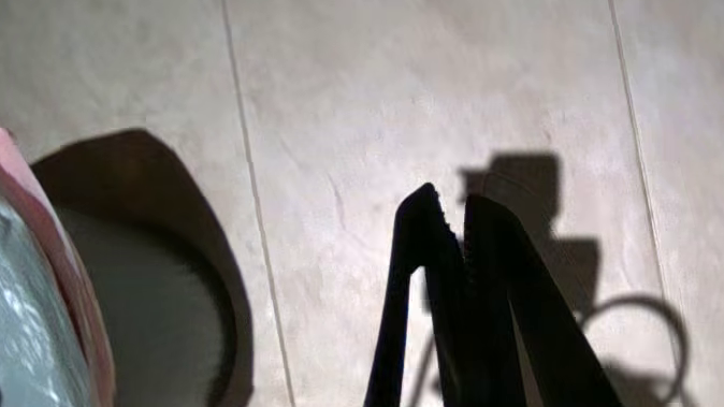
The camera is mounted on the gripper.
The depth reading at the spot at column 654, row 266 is 20.1 in.
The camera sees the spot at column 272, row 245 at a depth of 22.4 in.
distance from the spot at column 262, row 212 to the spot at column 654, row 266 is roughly 12.3 in
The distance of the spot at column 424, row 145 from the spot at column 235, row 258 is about 7.1 in.
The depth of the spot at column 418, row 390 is 21.9 in.
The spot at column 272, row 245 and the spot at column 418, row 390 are 6.6 in apart.
